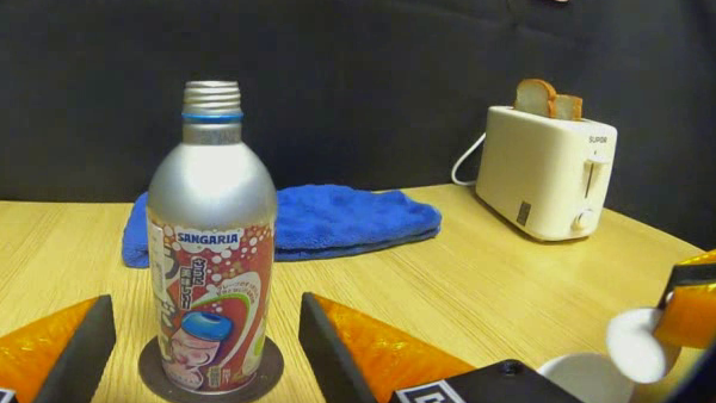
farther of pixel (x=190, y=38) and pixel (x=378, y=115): pixel (x=378, y=115)
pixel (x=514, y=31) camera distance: 27.7 cm
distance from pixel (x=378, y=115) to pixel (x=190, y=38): 13.9 cm
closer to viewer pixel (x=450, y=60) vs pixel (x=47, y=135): pixel (x=47, y=135)
